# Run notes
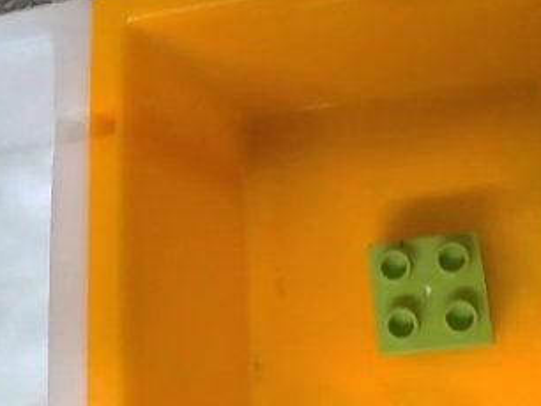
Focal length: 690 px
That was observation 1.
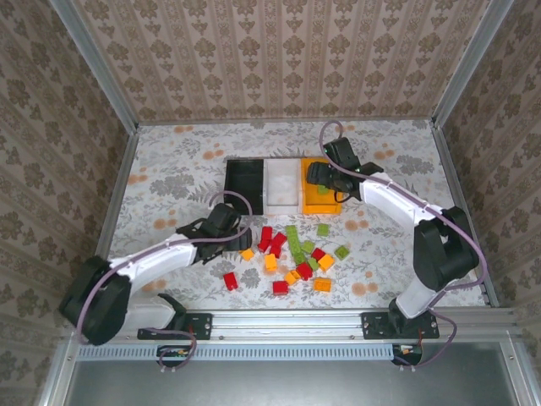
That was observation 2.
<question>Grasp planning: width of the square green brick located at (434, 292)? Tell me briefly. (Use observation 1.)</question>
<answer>It's about 31 mm across.</answer>
